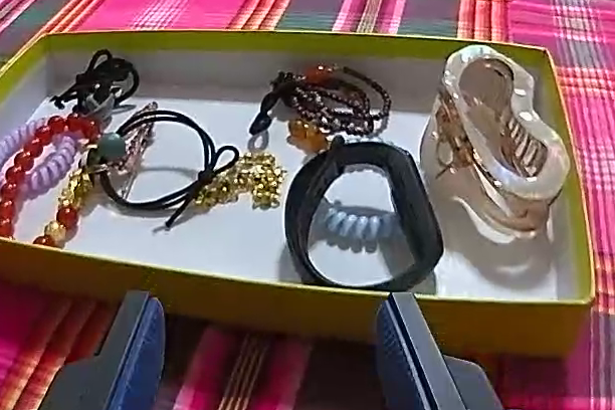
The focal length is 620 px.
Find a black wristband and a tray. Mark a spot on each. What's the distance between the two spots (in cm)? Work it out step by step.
Black wristband: at (411, 203), depth ≈ 22.1 cm
Tray: at (546, 313), depth ≈ 17.3 cm
Gap in the image plane ≈ 4.6 cm
Depth gap = 22.1 - 17.3 = 4.8 cm
Distance = √(gap in the image plane² + depth gap²) = √(4.6² + 4.8²) = 6.6 cm
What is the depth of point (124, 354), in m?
0.096
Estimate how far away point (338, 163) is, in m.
0.242
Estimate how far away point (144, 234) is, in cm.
25.6
